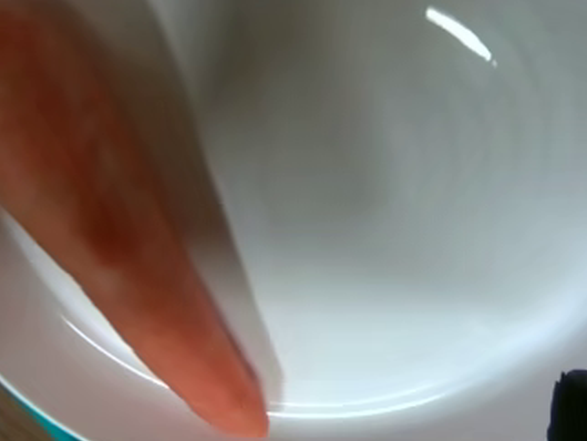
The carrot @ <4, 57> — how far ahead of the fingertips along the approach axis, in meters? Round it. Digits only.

0.03

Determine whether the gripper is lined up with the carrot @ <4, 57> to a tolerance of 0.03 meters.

No.

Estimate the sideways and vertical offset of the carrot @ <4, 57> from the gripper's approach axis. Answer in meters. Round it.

0.05 left, 0.05 up

